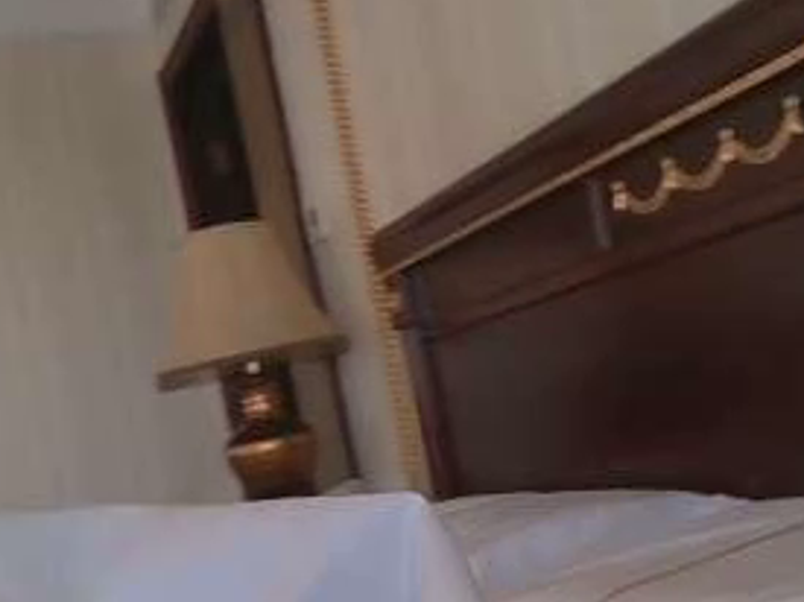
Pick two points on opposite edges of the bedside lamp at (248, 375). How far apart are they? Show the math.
Real size ≈ 53.4 cm
Edge pixels: (234, 466), (271, 229)
Size in the image = sqrt((271 - 234)^2 + (466 - 229)^2) = 240 px
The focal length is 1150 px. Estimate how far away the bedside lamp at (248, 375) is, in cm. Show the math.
Distance from the camera = focal length * real size / size in the image = 1150 * 53.4 / 240 = 255.9 cm
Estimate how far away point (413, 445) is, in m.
2.33
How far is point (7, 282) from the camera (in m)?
3.60
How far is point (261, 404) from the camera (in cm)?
254.8
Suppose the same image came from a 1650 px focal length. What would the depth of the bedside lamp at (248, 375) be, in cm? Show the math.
Distance from the camera = focal length * real size / size in the image = 1650 * 53.4 / 240 = 367.1 cm
